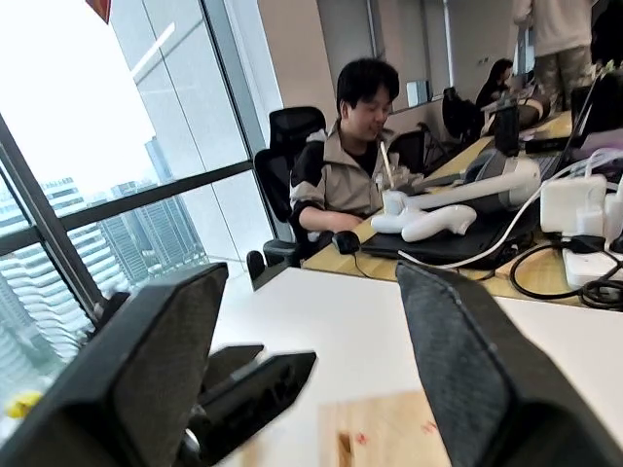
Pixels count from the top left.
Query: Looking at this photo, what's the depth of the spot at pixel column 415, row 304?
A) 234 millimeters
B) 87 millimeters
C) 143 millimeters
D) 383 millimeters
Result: B
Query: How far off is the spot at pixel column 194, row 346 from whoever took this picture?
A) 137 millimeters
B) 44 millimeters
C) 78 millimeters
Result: C
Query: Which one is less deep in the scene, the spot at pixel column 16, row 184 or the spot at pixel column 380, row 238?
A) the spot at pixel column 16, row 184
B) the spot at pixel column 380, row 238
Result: B
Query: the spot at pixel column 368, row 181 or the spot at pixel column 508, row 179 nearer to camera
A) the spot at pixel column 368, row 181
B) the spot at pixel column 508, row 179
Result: B
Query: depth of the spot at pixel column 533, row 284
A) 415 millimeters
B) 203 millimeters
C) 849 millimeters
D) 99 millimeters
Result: A
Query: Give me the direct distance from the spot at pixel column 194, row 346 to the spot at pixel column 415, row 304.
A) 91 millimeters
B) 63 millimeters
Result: B
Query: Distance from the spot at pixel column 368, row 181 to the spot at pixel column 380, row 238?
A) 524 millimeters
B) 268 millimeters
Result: A
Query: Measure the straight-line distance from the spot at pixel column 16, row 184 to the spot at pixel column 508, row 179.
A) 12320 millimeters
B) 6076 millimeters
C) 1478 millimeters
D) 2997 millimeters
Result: C
